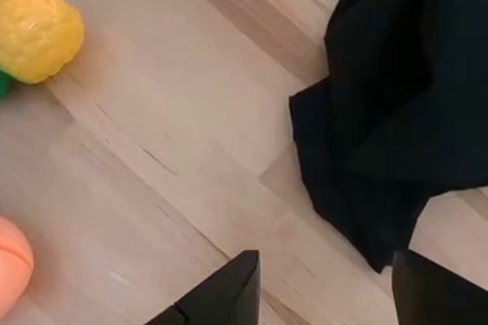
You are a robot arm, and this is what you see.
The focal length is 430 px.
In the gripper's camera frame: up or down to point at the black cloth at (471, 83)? up
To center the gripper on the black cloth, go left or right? right
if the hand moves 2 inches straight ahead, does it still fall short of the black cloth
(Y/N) Y.
